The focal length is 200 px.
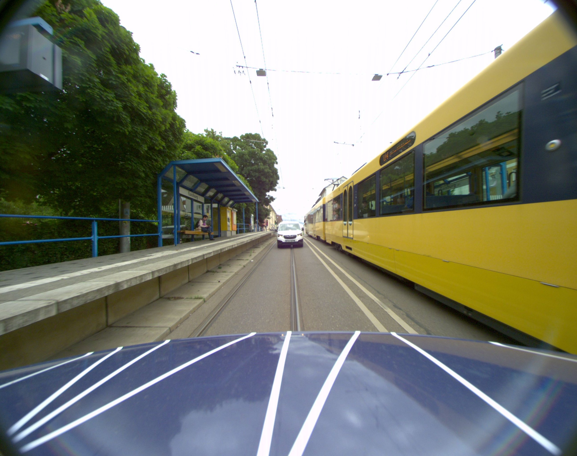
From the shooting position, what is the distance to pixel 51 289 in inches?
109

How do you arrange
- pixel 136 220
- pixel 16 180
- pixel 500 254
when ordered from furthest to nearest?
1. pixel 136 220
2. pixel 16 180
3. pixel 500 254

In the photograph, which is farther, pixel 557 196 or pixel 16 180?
pixel 16 180

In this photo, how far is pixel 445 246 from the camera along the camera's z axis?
2.88m

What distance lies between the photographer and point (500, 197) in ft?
6.77

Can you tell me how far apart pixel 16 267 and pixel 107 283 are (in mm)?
5492

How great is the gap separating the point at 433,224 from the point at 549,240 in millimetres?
1420

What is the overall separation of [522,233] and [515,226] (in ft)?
0.28

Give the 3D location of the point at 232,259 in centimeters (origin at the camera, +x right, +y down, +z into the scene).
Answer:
(-268, 136, 950)

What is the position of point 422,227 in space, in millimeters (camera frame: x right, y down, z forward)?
(2210, -43, 3365)

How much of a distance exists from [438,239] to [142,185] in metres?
8.47

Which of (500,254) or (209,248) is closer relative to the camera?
(500,254)

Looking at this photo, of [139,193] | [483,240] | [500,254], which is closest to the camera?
[500,254]

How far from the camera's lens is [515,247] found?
6.50ft

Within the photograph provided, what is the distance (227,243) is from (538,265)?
943cm

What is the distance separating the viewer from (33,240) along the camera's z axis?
5940mm

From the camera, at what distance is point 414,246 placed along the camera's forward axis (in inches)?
142

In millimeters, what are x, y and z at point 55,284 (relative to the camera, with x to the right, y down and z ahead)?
(-3496, 812, 3032)

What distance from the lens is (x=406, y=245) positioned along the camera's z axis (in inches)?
151

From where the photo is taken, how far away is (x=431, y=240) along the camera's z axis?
3.16m

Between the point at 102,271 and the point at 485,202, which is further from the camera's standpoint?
the point at 485,202

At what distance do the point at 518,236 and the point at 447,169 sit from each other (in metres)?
4.29

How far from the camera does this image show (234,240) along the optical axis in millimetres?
11301
